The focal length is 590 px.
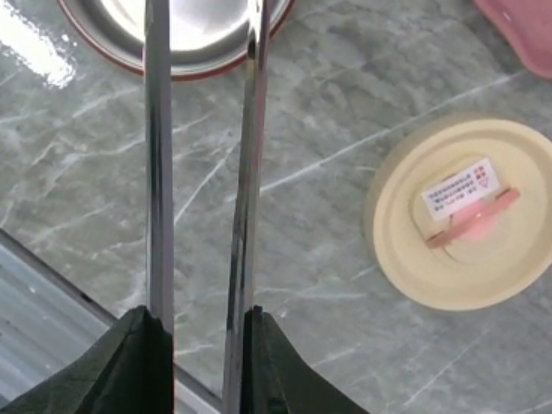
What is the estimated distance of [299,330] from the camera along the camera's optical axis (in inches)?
14.97

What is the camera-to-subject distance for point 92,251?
0.35m

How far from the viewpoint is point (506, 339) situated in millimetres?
399

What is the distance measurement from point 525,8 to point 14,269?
31.9cm

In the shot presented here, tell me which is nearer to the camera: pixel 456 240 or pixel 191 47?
pixel 191 47

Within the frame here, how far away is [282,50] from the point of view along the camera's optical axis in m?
0.32

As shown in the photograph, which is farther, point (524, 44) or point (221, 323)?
point (221, 323)

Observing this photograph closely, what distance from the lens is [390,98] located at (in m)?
0.34

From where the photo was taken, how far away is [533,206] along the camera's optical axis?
0.35 m

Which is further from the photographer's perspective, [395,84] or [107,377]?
[395,84]

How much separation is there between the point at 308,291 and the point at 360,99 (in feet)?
0.40

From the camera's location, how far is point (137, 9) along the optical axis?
0.980 feet

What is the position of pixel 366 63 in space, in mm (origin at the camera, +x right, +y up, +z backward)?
(48, 77, -331)

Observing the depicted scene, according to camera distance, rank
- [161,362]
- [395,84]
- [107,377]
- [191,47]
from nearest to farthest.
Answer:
[107,377]
[161,362]
[191,47]
[395,84]

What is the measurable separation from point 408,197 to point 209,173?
0.374ft

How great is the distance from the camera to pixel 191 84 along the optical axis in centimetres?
32.4

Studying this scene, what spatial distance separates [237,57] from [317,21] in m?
0.05

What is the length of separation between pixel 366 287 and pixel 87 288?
174 mm

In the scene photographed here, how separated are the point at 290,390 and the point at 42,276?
0.968 feet

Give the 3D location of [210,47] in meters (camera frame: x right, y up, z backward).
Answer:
(-0.034, 0.081, -0.304)

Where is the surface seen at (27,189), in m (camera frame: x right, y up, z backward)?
(-0.144, 0.010, -0.331)

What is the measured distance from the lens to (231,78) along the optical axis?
0.33 m

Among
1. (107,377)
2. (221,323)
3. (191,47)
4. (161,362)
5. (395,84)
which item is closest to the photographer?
(107,377)
